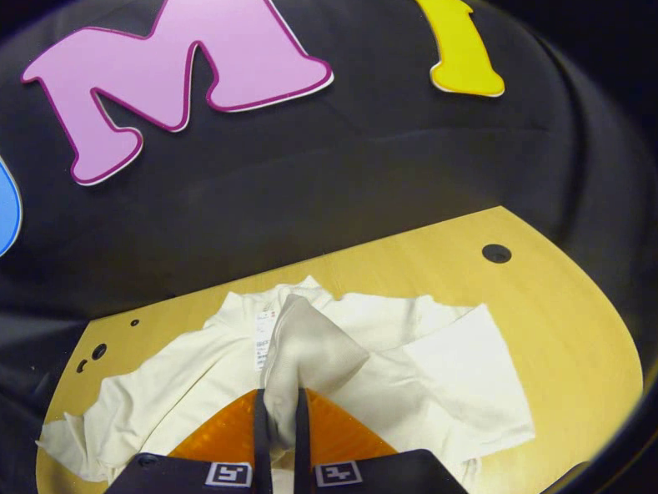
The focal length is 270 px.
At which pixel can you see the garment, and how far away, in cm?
(168, 384), 31.3 cm

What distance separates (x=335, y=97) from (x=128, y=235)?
0.387 meters

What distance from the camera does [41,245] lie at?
263 millimetres

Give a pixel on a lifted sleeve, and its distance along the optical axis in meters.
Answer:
[309, 352], 0.150 meters

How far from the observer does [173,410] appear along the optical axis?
10.74 inches

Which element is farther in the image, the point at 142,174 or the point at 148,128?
the point at 142,174

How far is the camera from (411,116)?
0.352m

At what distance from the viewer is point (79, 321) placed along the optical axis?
0.445m

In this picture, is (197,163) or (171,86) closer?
(171,86)

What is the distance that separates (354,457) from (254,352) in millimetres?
326

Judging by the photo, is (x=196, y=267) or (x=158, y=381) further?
(x=196, y=267)

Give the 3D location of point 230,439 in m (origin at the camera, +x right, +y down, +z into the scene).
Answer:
(-0.033, 0.083, 0.072)

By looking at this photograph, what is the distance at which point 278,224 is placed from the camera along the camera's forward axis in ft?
1.404

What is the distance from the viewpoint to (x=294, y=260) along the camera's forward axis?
50.1cm

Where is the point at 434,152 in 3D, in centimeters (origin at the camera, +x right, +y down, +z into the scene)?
(18.5, -18.2, 40.7)

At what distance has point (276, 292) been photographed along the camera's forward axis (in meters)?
0.451

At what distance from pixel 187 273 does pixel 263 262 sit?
14.5 centimetres

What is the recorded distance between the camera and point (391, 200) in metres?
0.459

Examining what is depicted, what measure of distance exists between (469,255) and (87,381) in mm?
827
